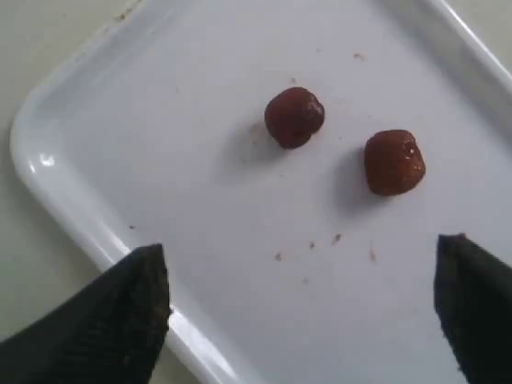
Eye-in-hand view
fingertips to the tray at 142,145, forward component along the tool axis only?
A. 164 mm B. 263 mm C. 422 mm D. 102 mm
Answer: D.
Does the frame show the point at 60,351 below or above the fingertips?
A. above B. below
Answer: B.
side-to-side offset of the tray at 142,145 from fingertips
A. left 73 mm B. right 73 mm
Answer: A.
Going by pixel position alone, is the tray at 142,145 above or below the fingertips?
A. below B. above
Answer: B.
